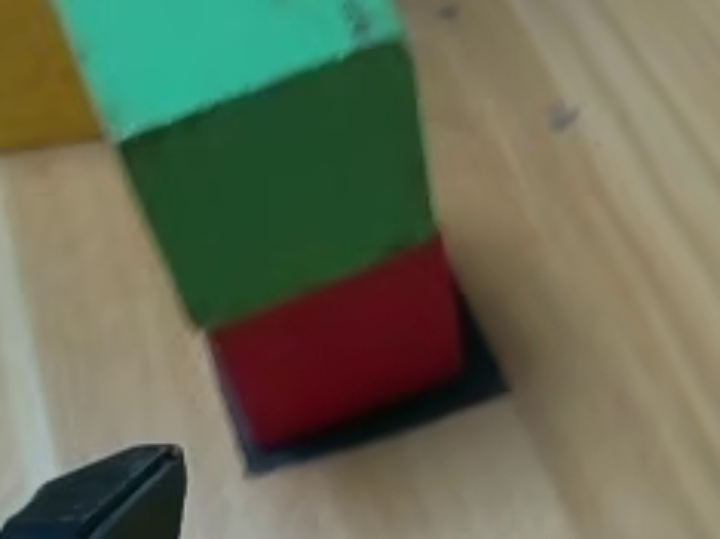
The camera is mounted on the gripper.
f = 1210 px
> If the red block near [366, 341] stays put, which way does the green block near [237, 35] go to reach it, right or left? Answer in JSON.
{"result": "right"}
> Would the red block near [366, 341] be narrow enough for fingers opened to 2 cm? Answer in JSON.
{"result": false}
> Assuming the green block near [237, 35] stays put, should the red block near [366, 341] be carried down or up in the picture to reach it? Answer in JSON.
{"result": "up"}
